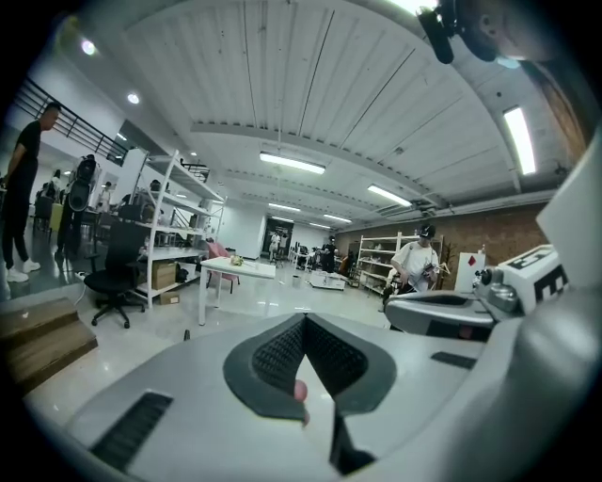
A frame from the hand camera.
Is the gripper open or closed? Closed at the tips
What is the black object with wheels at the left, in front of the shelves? An office chair
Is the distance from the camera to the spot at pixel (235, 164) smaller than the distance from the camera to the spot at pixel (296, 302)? No.
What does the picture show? A fisheye view from a gripper in a bright, workshop-like room with white shelves, a black office chair, tables and several people.
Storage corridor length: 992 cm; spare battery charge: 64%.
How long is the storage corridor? 992 cm
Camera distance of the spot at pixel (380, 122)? Approx. 1.45 m.
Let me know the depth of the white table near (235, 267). Approx. 1.41 m.
